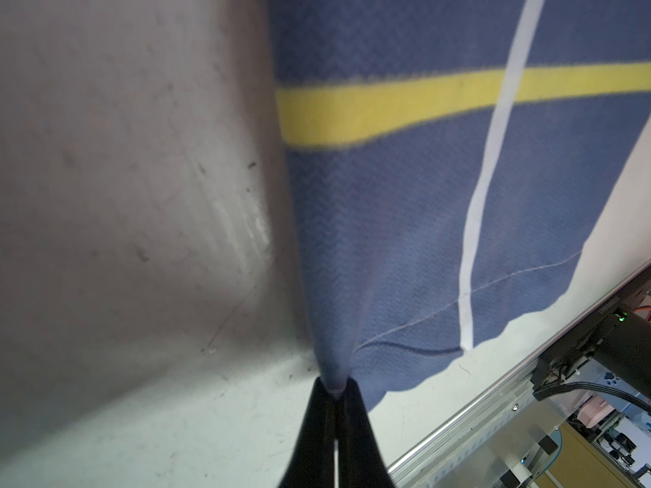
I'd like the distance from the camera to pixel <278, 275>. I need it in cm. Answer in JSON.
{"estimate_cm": 8}
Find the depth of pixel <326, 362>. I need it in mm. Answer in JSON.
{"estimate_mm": 93}
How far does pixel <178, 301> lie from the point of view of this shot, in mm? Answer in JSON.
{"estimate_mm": 74}
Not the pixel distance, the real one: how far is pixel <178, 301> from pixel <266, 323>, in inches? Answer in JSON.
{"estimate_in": 1}
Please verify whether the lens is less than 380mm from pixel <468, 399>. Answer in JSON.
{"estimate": true}
